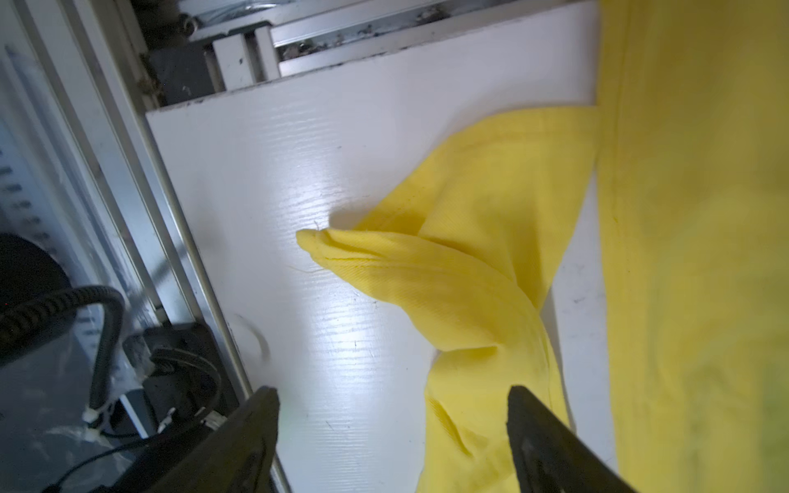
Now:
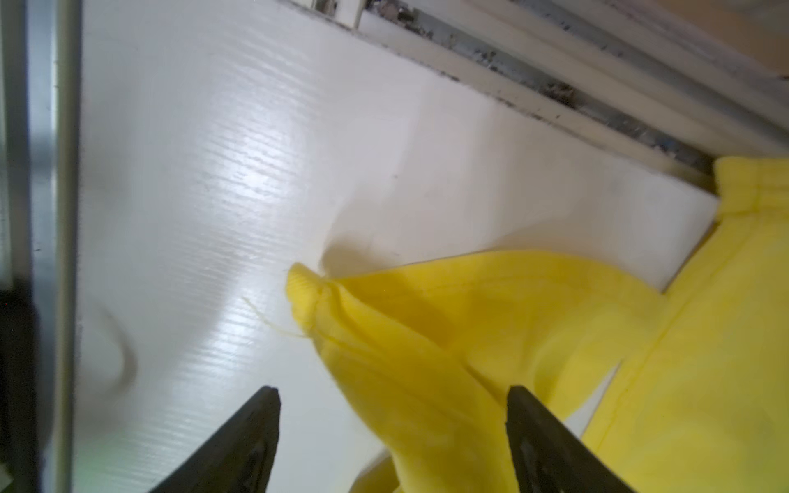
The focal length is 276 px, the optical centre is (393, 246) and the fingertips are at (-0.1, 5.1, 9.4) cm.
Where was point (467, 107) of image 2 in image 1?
[361, 73]
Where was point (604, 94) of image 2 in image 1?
out of view
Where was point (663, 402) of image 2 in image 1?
[660, 197]
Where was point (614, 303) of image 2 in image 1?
[551, 136]
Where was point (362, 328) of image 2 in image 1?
[350, 245]
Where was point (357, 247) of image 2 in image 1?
[344, 206]
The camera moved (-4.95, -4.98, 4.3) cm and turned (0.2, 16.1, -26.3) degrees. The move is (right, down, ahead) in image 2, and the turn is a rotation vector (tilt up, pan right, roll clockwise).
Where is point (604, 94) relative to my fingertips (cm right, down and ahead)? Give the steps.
Same point in image 1: out of view, so can't triangulate
Depth by eye ~ 13.3 cm
Right of the camera ~ 10.2 cm
Down from the camera ~ -6.9 cm
Offset = (right, down, depth) - fingertips = (10.2, -6.9, 13.3) - (-0.1, 5.1, 9.4) = (10.3, -12.0, 3.9) cm
Would closing now pinch that exact spot? no
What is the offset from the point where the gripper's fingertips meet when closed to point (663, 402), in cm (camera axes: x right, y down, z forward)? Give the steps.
Same point in image 1: (660, 197)
Lens distortion: small
With the camera's turn undone = (660, 197) rotated by (-0.2, -16.1, 26.3) degrees = (536, 292)
Parallax in x = 536 - 663 = -127 px
Pixels from centre = 536 - 393 = 143 px
Depth = (focal length * move right - pixels from centre * move ahead) / parallax = (276 * (-4.95) - 143 * 4.3) / (-127) = (-1366.2 - 614.9) / (-127) = -1981.1 / (-127) = 15.6 cm
Right of the camera ~ 15.3 cm
Down from the camera ~ 8.3 cm
Offset = (right, down, depth) - fingertips = (15.3, 8.3, 15.6) - (-0.1, 5.1, 9.4) = (15.4, 3.2, 6.2) cm
Would closing now pinch that exact spot? no
